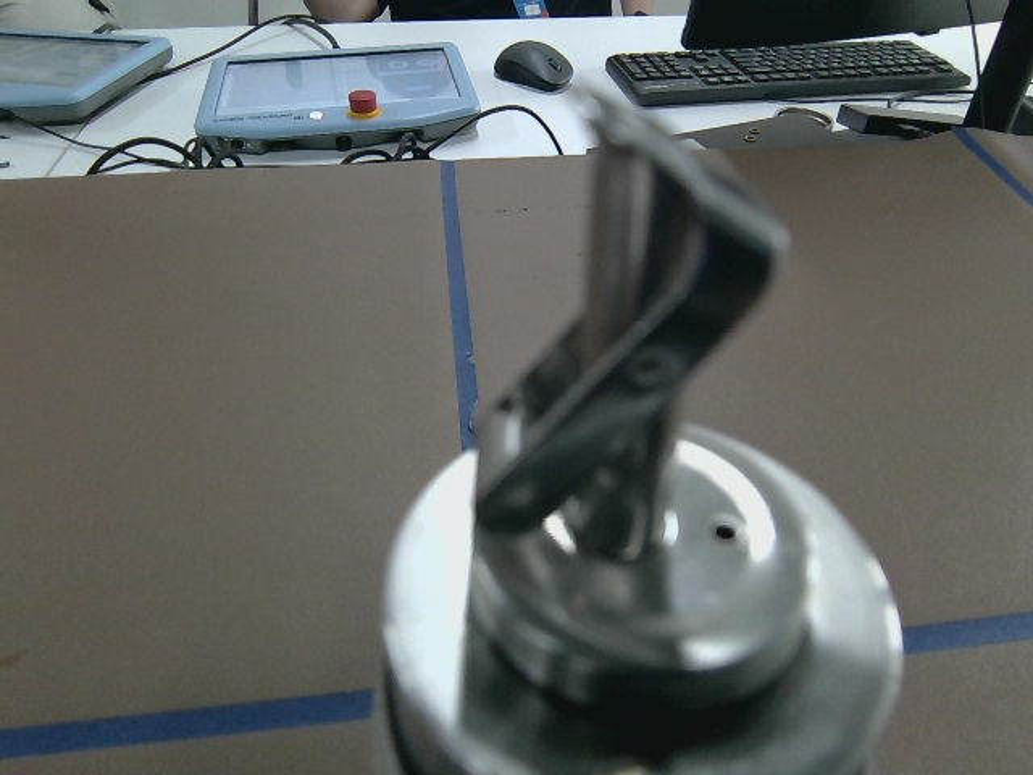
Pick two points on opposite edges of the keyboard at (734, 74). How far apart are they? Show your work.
Actual size ~ 43.8 cm
Opposite edges: (616, 81), (948, 63)
Size in pixels = sqrt((948 - 616)**2 + (81 - 63)**2) = 332 px
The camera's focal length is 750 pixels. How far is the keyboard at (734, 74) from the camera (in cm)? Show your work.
Distance = focal length * actual size / size in pixels = 750 * 43.8 / 332 = 98.9 cm
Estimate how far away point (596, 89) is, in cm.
90.3
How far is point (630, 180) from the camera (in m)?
0.115
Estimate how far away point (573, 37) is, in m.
1.081
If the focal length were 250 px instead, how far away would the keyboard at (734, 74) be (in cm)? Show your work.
Distance = focal length * actual size / size in pixels = 250 * 43.8 / 332 = 33.0 cm
